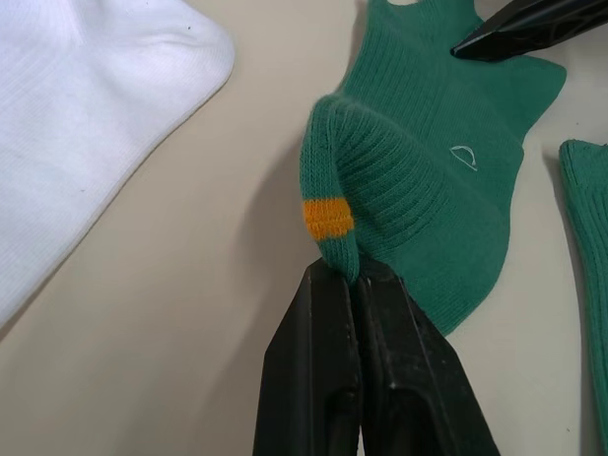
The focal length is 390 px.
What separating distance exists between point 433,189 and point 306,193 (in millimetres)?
52

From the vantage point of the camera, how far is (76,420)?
90mm

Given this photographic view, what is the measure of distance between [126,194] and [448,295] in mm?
102

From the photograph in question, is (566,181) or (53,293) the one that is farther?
(566,181)

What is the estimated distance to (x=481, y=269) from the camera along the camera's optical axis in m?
0.120

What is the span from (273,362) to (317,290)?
1.7cm

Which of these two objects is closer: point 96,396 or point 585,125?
point 96,396

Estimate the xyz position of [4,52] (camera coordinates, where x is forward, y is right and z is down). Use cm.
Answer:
(13.4, -10.5, -6.1)

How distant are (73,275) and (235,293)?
0.044 meters

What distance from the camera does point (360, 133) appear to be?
3.62 inches

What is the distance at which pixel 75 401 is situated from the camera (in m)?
0.091

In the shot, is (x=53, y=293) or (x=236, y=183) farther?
(x=236, y=183)

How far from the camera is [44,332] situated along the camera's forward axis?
96mm

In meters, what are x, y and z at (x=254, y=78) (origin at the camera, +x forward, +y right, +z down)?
(0.159, -0.020, -0.062)

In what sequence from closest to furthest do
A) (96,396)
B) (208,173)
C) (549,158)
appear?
1. (96,396)
2. (208,173)
3. (549,158)

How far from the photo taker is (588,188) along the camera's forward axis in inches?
6.10

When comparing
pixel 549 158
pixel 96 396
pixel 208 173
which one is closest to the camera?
pixel 96 396

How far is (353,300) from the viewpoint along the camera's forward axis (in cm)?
7.6

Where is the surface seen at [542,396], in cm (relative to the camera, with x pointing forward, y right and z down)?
(11.1, 7.0, 5.0)

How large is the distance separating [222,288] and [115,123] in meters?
0.068

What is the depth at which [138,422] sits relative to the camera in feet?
0.299

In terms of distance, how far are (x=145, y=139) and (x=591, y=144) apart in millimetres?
185

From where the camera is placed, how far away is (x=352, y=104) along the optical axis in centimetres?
9.1
